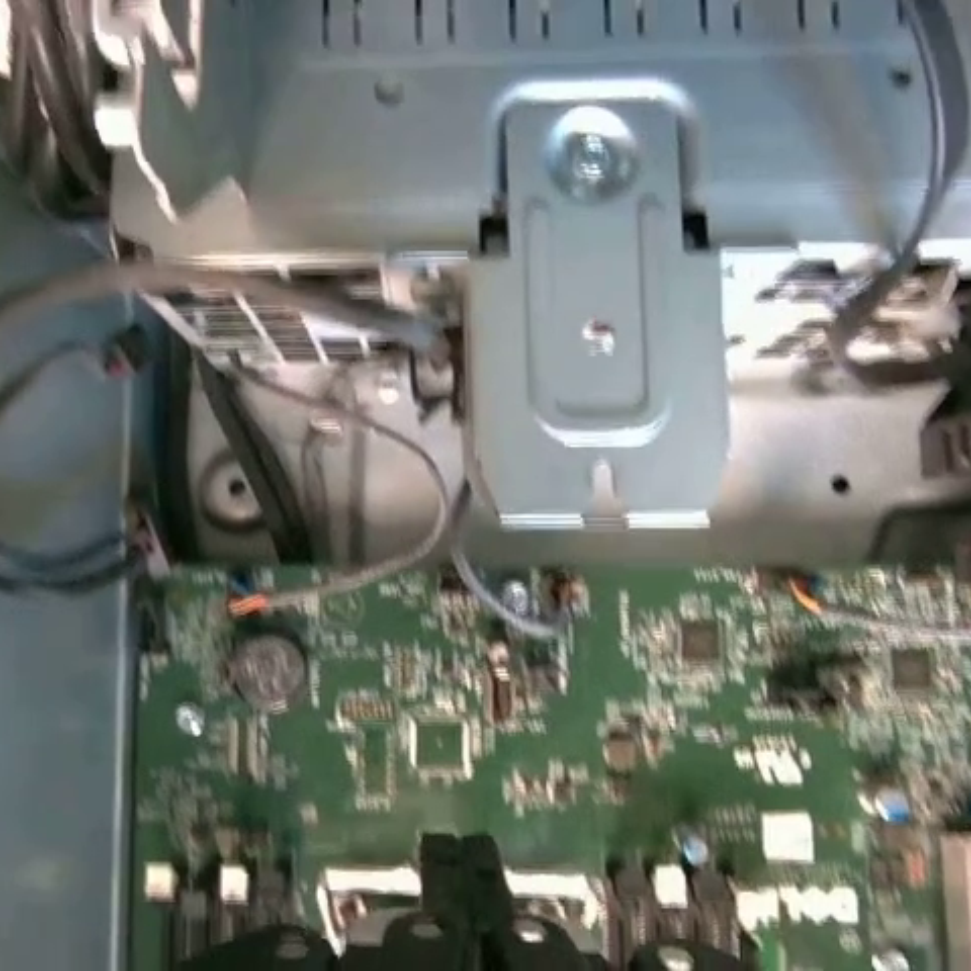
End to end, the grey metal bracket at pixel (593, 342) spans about 85 mm.
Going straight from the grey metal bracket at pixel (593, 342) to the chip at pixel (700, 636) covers 113 mm.
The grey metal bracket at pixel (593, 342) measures 47 mm across.
